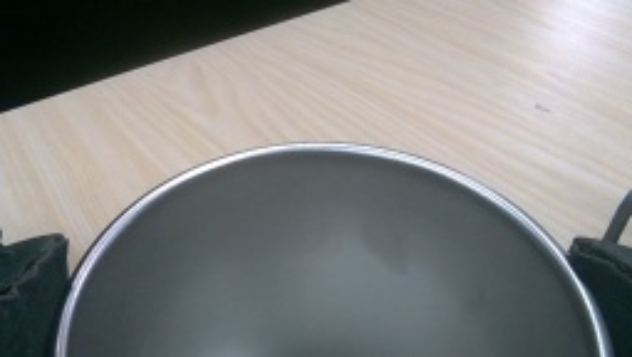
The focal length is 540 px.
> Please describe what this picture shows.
A large, dark grey rounded shape with a shiny silver rim fills the lower part of the view, in front of a pale wood-grain surface, with dark pieces at both sides and a black area at the top left.
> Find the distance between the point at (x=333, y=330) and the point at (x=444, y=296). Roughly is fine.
3 cm
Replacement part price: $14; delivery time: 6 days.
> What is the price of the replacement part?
The replacement part costs $14.
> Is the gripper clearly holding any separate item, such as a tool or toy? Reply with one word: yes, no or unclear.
Unclear
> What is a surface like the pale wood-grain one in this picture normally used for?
Putting things on
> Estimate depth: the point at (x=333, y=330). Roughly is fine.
12 cm
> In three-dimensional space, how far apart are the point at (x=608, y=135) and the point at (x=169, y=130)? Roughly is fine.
24 cm
